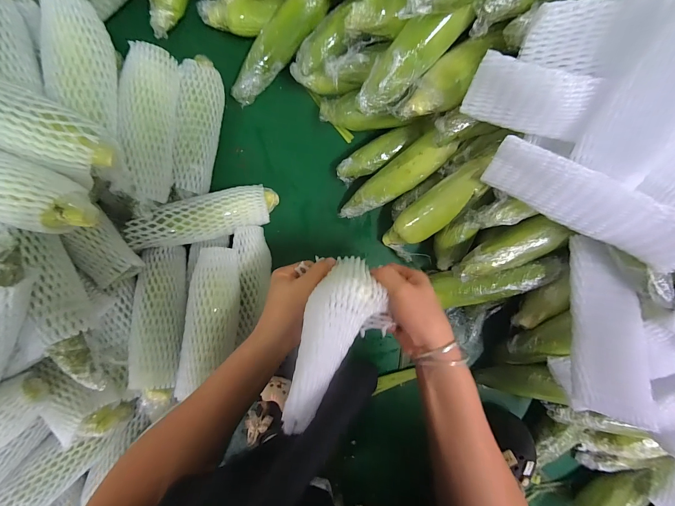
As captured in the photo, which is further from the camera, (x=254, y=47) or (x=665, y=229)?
(x=254, y=47)

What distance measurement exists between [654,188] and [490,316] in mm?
278

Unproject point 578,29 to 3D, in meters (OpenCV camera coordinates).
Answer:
(0.220, -0.205, 0.270)

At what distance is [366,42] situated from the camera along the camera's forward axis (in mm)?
414

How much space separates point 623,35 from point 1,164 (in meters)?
0.583

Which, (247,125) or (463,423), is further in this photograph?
(247,125)

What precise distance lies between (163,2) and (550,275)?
2.365ft

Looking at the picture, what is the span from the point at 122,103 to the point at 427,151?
1.379ft

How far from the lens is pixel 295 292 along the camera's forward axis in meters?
0.333

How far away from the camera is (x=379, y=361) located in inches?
20.42

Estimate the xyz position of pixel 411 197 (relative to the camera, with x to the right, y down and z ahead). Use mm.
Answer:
(119, -89, 473)

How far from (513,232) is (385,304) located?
0.238m

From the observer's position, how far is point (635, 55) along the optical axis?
25.1 centimetres

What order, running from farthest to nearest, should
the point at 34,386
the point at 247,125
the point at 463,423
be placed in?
the point at 247,125 > the point at 34,386 > the point at 463,423

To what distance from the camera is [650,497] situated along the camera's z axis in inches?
17.50

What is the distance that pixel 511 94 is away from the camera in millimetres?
305

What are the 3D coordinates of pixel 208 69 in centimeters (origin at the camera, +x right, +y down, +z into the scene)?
(-20.1, -28.5, 45.8)

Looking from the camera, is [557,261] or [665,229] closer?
[665,229]

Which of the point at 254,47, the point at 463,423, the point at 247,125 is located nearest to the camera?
the point at 463,423

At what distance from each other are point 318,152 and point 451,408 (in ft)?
1.383

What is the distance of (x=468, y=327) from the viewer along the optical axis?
20.11 inches

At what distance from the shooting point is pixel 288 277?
13.83 inches

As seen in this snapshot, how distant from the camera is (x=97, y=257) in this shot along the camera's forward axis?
0.386 m
